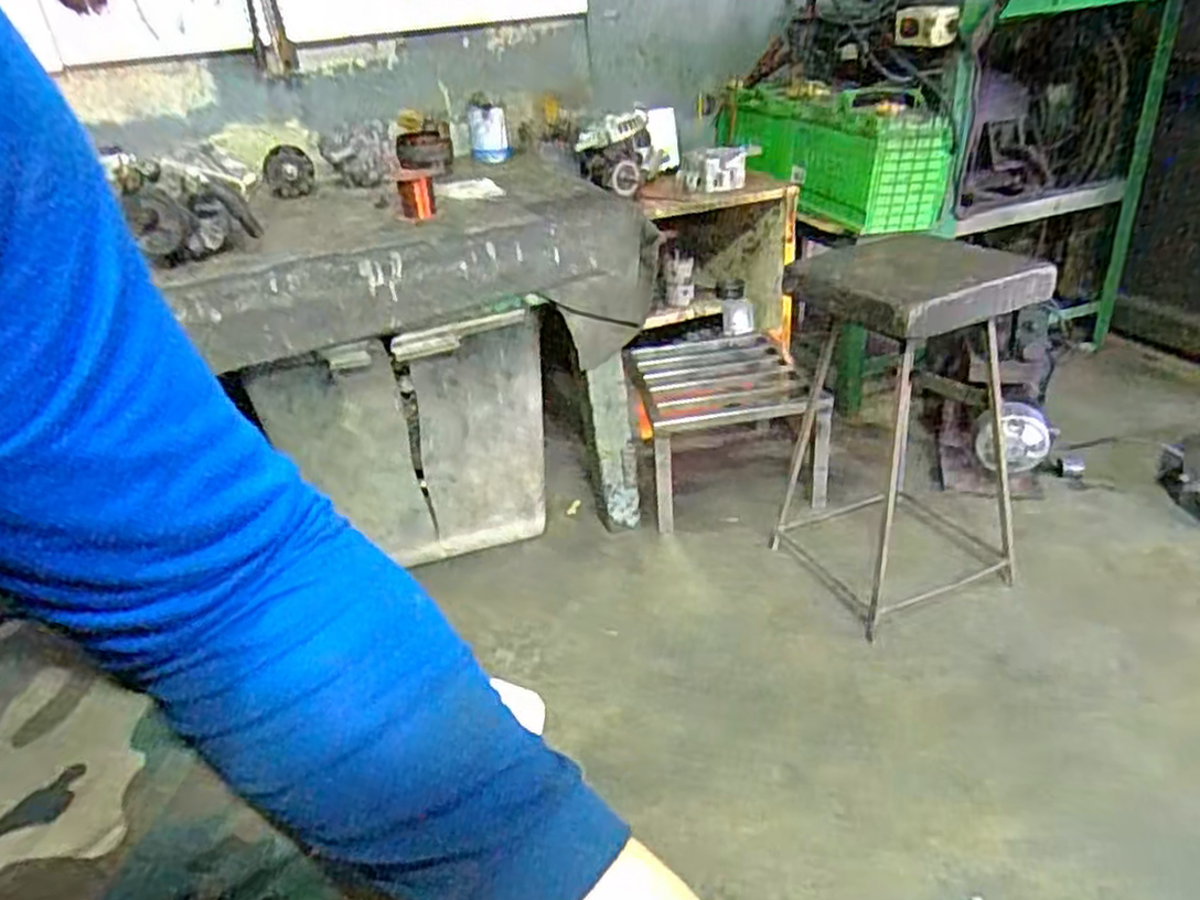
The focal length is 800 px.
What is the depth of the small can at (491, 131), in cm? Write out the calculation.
Edge pixels: (485, 106), (492, 164)
Real size: about 11.8 cm
Size in the image = sqrt((492 - 485)^2 + (164 - 106)^2) = 58 px
Distance from the camera = focal length * real size / size in the image = 800 * 11.8 / 58 = 162.8 cm
